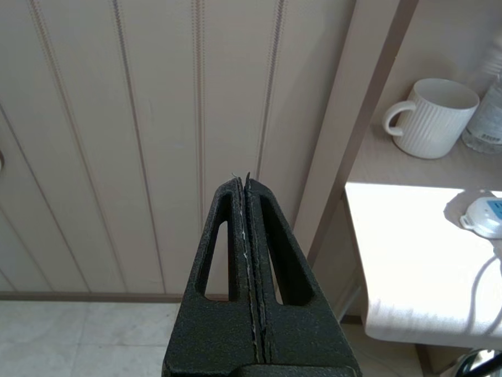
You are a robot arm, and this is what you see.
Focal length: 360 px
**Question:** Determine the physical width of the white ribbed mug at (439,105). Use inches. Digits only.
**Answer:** 3.5

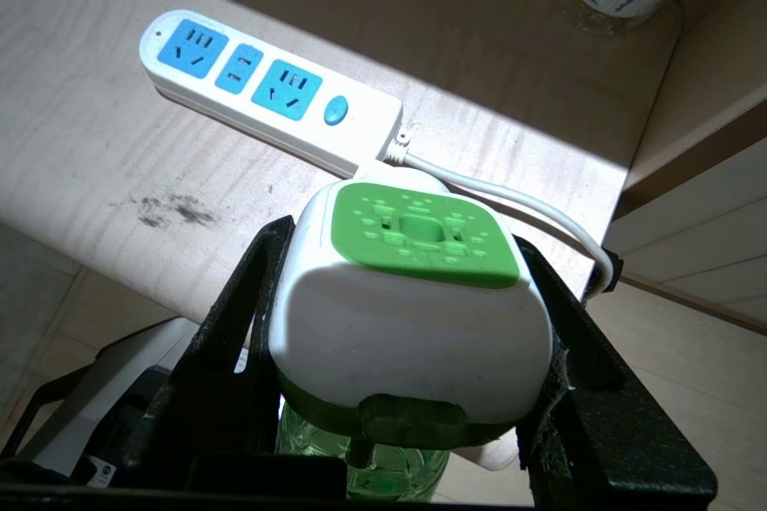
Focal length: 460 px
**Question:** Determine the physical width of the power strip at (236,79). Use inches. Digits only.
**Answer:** 2.1

